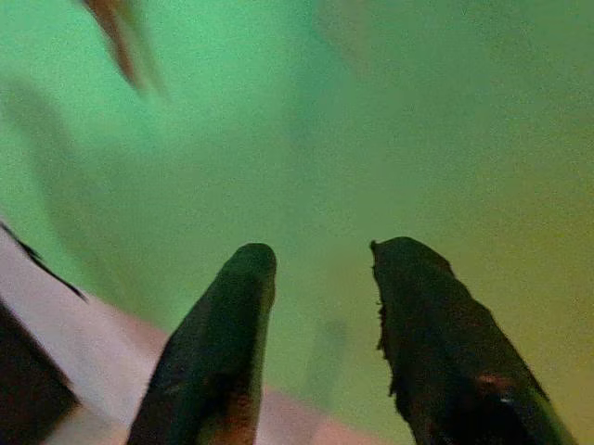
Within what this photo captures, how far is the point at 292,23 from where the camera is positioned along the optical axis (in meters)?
0.107

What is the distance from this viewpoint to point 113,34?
0.455 ft

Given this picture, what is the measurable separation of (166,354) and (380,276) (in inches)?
2.09

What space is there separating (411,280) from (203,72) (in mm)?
103

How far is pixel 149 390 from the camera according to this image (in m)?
0.062

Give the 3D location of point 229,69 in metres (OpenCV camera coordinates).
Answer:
(-0.023, -0.050, 0.128)

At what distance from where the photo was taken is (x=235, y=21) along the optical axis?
117 millimetres

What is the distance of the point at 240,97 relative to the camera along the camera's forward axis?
0.131 metres

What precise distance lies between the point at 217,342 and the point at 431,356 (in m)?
0.037

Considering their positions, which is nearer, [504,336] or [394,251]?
[504,336]

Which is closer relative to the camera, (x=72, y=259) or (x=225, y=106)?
(x=225, y=106)

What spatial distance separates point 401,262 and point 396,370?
23 millimetres

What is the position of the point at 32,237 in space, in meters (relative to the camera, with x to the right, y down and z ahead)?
(-0.248, 0.018, 0.351)

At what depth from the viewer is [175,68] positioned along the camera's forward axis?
0.140 metres

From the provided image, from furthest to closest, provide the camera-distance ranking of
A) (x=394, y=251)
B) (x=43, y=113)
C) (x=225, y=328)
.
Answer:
(x=43, y=113)
(x=394, y=251)
(x=225, y=328)

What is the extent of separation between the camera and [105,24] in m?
0.136

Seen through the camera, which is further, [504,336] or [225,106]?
[225,106]

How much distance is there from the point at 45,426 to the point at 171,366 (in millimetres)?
1103

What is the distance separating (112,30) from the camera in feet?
0.449

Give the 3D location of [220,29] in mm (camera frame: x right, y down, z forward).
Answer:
(-25, -61, 121)

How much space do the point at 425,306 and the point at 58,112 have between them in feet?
0.708

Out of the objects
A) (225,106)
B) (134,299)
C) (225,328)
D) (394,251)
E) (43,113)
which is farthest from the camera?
(134,299)

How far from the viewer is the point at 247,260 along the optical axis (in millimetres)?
88
